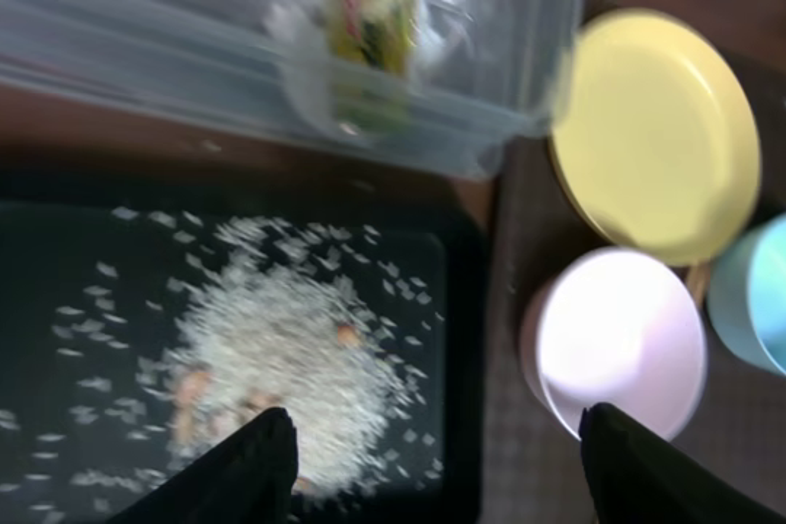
Input: I'm teleoperating. How do I nudge the gripper in its own frame to get to the round yellow plate at (655, 136) (cm)?
Output: Right 17.0 centimetres, up 0.1 centimetres, forward 29.6 centimetres
Input: How far left or right should I steer the arm to line up with the black tray at (44, 230) (cm)?
Output: Left 19.6 centimetres
Input: Find the depth of the black tray at (44, 230). [cm]
Output: 23.5 centimetres
